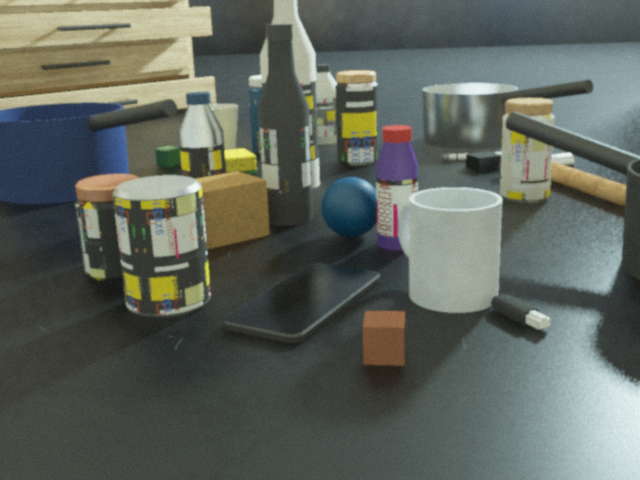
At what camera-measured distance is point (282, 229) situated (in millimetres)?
880

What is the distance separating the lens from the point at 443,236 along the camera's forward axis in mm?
613

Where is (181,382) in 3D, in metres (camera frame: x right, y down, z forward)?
(-0.098, 0.101, 0.529)

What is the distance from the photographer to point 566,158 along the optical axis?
3.616 feet

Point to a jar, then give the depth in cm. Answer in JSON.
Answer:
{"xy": [526, 155], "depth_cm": 93.1}

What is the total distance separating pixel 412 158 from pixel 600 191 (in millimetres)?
312

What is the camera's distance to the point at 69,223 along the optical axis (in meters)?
0.94

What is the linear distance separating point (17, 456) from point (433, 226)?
351 mm

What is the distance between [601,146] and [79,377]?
0.56 metres

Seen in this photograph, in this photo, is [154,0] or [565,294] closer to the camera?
[565,294]

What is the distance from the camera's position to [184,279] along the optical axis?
633mm

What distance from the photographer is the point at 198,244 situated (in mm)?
639

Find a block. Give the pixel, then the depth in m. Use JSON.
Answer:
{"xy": [483, 161], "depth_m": 1.133}

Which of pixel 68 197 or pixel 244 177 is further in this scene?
pixel 68 197

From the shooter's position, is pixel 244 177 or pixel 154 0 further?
pixel 154 0

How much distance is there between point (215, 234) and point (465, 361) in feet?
1.19

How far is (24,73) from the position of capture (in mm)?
1698

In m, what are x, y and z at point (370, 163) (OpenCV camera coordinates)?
(0.082, -0.125, 1.217)

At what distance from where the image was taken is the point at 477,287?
2.053 feet
